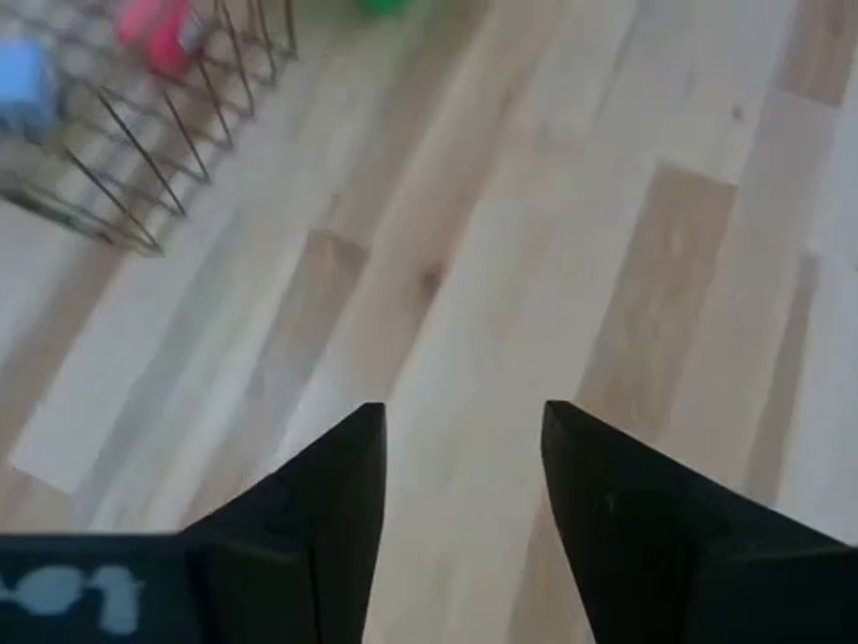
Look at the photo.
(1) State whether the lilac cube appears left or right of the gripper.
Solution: Left
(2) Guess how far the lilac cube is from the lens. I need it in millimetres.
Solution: About 334 millimetres
